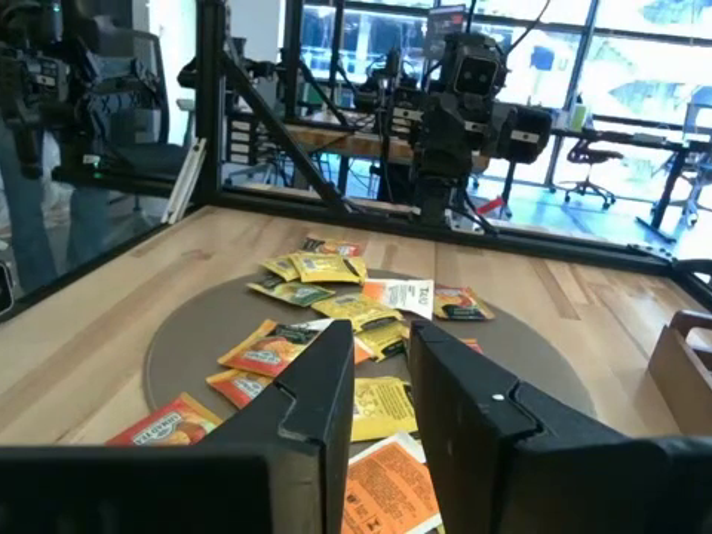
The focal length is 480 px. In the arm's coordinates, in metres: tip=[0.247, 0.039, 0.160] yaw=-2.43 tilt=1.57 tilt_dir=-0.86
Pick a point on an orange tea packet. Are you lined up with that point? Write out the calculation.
Orange tea packet: pixel (239, 384)
Going straight down, the gripper lands: below the image
Gap right in the image ≈ -0.077 m
Gap up in the image ≈ 0.212 m
Image right, in the arm's axes = (cos(yaw), sin(yaw)) = (cos(-2.43), sin(-2.43)) = (-0.757, -0.653)
Image up, in the arm's axes = (-sin(yaw), cos(yaw)) = (0.653, -0.757)
Move = gap right × image right + gap up × image up = -0.077 × (-0.757, -0.653) + 0.212 × (0.653, -0.757) = (0.197, -0.110) m
Goal = tip + move = (0.247, 0.039) + (0.197, -0.110) = (0.444, -0.071) m
Distance to move = √(0.197² + (-0.110)²) = 0.226 m
Lined up (within 0.02 m)? 0.226 ≥ 0.02, so no
